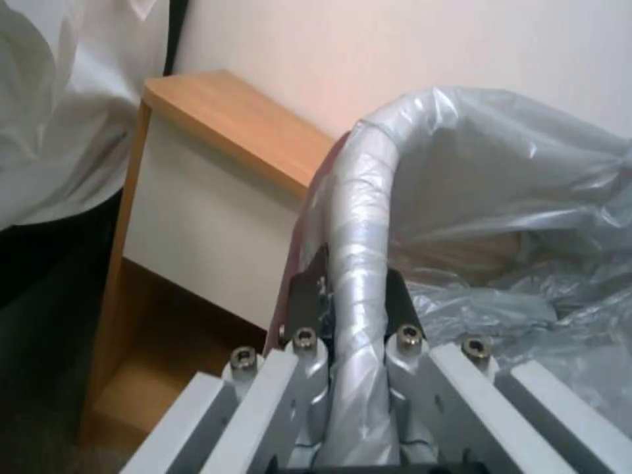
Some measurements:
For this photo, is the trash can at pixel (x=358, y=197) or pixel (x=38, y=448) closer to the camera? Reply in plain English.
That would be the trash can at pixel (x=358, y=197).
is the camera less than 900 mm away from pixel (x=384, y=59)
yep
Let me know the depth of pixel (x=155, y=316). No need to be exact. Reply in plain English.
Roughly 639 mm.
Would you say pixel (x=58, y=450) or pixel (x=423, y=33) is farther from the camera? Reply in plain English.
Pixel (x=423, y=33) is further away.
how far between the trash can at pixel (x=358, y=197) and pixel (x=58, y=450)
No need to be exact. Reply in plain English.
~580 mm
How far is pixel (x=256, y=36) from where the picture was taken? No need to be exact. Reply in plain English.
Around 613 mm.
